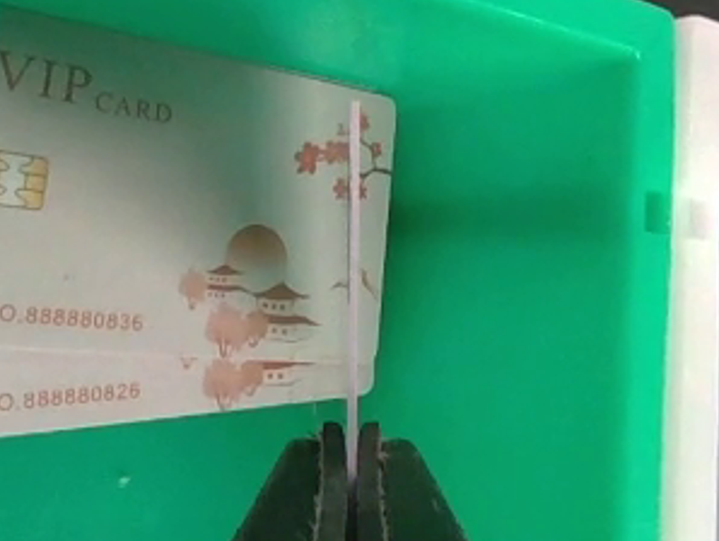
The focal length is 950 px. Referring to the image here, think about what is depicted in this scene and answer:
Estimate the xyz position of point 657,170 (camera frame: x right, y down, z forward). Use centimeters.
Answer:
(4.8, -1.6, 15.4)

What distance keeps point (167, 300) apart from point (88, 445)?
0.034 m

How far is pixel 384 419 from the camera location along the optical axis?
0.644ft

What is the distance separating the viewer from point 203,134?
0.546 feet

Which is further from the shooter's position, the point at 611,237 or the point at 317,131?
the point at 317,131

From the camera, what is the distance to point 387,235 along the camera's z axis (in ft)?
0.651

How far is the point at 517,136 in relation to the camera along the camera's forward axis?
169 millimetres

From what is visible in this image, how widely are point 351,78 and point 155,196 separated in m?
0.044

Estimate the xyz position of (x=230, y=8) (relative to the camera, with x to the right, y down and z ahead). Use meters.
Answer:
(-0.020, -0.040, 0.141)

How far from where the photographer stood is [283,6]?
139mm

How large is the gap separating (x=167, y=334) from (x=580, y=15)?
8.6cm

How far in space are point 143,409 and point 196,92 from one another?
0.055 metres

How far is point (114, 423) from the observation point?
0.590 feet

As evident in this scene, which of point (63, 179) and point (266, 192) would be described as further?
point (266, 192)

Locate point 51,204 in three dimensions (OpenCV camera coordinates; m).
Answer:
(-0.050, -0.011, 0.153)

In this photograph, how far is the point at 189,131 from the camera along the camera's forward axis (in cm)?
16.5

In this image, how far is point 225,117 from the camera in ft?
0.553

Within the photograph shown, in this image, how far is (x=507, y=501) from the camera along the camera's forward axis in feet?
0.553

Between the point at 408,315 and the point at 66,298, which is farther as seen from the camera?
the point at 408,315

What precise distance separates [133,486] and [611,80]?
114mm

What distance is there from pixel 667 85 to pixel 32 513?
13.2cm
